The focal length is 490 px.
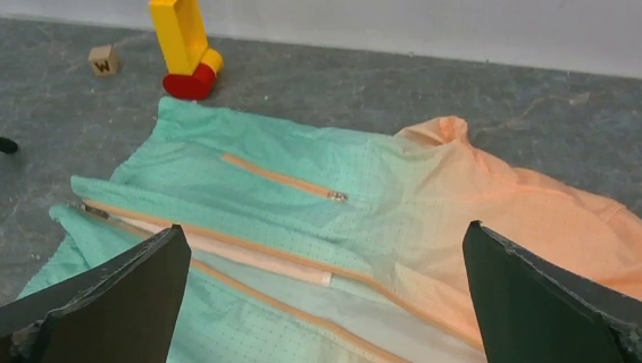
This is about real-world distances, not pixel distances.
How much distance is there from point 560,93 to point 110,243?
1.843 feet

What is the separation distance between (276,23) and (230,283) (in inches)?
17.10

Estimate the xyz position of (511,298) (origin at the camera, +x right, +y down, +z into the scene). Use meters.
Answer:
(0.044, 0.027, 0.112)

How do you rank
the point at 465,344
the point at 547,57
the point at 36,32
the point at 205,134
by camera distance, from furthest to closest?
the point at 36,32 > the point at 547,57 > the point at 205,134 > the point at 465,344

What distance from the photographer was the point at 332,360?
42.5cm

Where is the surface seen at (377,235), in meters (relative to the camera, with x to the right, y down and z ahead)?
(0.058, 0.055, 0.495)

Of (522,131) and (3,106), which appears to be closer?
(522,131)

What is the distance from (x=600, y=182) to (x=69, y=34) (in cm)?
79.6

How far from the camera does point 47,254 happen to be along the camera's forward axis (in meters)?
0.523

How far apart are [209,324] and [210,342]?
17 mm

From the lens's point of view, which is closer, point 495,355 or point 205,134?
point 495,355

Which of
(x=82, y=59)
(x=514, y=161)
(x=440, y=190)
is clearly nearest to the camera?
(x=440, y=190)

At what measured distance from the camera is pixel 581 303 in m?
0.087

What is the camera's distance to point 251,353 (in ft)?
1.426

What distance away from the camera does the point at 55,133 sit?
64.6 cm

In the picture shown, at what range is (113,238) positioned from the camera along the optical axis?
0.493 m

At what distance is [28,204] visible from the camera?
569mm

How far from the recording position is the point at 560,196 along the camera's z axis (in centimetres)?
47.8

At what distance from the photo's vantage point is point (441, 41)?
0.699 metres

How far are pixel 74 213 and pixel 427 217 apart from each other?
0.364m

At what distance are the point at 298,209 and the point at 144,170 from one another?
187 mm

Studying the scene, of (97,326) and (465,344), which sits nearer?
(97,326)

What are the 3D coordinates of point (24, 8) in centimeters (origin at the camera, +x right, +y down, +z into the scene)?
(-51.5, -30.1, 85.7)
